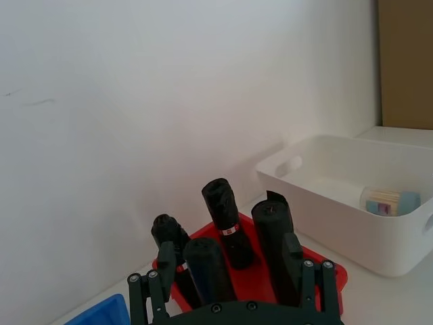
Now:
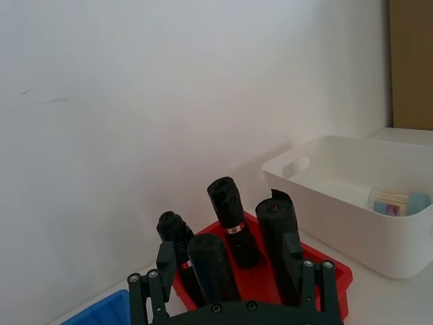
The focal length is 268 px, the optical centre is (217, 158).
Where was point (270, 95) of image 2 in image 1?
[263, 96]
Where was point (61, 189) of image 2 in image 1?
[52, 193]
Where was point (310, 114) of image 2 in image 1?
[302, 114]
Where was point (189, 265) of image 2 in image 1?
[185, 267]
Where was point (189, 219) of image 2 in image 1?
[182, 221]
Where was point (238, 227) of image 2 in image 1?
[233, 228]
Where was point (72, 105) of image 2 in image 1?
[62, 107]
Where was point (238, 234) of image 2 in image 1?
[233, 235]
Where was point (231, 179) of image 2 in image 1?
[226, 180]
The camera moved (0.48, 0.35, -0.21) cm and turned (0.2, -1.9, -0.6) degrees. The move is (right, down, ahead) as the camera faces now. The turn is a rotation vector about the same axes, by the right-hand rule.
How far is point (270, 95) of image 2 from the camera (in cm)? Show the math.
In image 1: (263, 96)
Lens distortion: small
Corrected for the turn = (263, 96) rotated by (-0.2, 1.9, 0.6) degrees = (273, 97)
Shift in x = 273 - 270 = 3 px, too small to triangulate
Depth ≈ 61.3 cm
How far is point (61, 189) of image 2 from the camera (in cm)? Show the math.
In image 1: (52, 193)
Lens distortion: small
Corrected for the turn = (52, 193) rotated by (-0.2, 1.9, 0.6) degrees = (64, 192)
Shift in x = 64 - 61 = 3 px, too small to triangulate
Depth ≈ 44.2 cm
